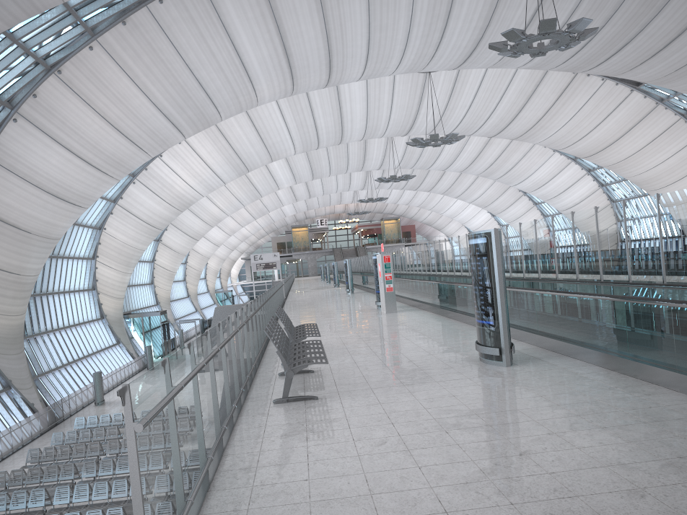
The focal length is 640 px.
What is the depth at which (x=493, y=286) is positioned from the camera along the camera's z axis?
8715mm

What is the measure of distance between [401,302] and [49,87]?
16383mm

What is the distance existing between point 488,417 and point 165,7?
930 inches

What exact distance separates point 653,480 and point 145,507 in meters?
3.15

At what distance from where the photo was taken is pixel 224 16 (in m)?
26.3

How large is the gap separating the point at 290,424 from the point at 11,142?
978 inches

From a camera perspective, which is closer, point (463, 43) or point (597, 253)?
point (597, 253)

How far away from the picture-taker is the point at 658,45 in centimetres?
3210

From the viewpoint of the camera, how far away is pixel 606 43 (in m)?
32.2

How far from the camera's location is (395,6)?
92.4 feet

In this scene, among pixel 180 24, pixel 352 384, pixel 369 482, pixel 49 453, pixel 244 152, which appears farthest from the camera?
pixel 244 152

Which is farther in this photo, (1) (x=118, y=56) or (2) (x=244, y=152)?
(2) (x=244, y=152)

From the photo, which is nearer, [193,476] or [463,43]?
[193,476]

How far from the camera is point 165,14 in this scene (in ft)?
83.1

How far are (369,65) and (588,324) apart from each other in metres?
26.6

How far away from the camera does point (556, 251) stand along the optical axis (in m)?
13.1

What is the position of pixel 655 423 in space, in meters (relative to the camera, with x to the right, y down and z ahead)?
(2.64, 1.40, 5.36)

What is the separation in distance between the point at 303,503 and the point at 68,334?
40.7m

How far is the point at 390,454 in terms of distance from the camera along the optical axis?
5201 mm

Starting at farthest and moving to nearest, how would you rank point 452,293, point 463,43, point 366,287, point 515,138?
1. point 515,138
2. point 366,287
3. point 463,43
4. point 452,293

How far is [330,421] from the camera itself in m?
6.48

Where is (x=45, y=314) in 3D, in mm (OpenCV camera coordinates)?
(-17706, 3367, 38179)

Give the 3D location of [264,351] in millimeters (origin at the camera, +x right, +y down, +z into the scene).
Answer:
(-1556, 1857, 12613)
